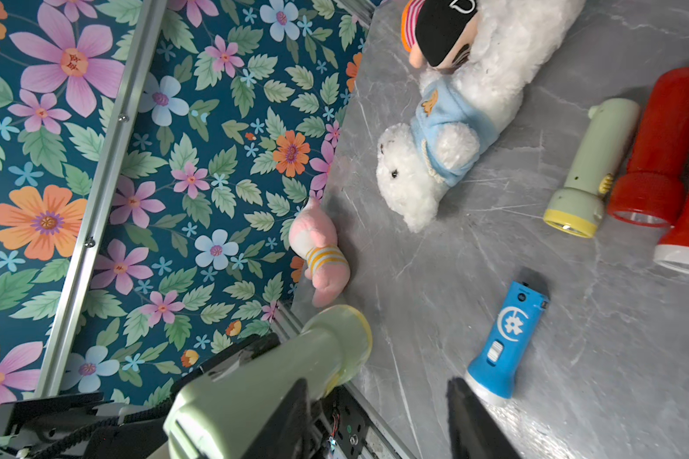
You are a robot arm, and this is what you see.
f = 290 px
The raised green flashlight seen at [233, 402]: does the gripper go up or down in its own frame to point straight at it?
down

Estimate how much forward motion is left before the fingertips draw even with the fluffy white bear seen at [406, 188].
about 29.9 cm

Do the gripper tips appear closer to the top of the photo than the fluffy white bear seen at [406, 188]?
no

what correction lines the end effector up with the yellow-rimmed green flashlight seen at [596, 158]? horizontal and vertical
right by 20.5 cm, up by 2.0 cm

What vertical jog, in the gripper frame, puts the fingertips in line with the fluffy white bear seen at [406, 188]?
down by 4.1 cm

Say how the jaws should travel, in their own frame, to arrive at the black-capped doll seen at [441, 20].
right by 8.8 cm, up by 14.2 cm, forward by 39.8 cm

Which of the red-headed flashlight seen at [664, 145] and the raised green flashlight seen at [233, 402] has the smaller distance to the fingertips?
the raised green flashlight

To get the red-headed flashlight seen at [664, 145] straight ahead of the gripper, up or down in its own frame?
up

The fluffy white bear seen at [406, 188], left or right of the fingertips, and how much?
right by 4.3 cm

